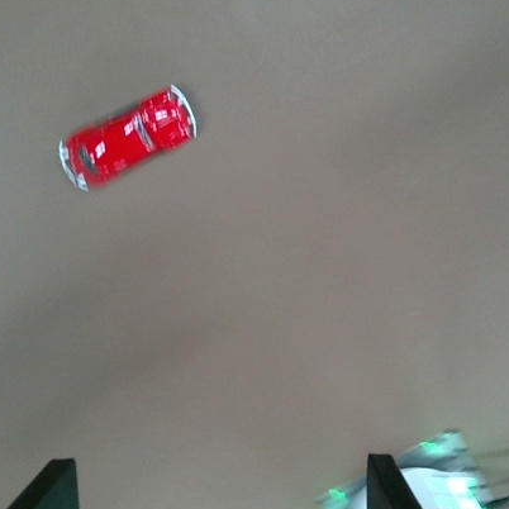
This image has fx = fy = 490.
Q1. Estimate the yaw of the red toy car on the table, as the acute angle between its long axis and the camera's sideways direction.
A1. 25°.

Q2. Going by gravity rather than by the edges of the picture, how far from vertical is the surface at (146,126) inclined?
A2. 87°.

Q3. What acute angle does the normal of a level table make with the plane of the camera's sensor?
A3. 69°.

